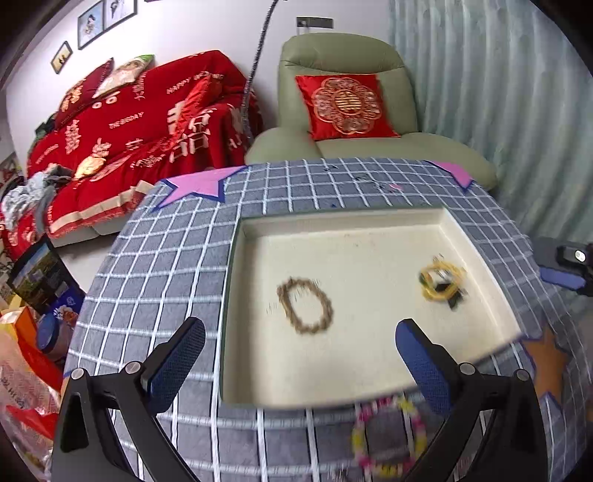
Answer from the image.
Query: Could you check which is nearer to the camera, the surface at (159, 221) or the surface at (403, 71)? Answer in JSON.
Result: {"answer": "surface at (159, 221)"}
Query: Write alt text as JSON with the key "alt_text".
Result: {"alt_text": "A robot gripper over a shallow tray holding small loops on a checked cloth, with living room seating behind."}
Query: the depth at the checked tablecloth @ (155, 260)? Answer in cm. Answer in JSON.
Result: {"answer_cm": 27}
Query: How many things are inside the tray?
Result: There are two things in the tray: a brown beaded loop and a yellow bundle.
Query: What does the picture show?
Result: A black two-fingered gripper reaches over a cloth-covered table with a cream tray, in a room with a sofa and a green armchair.
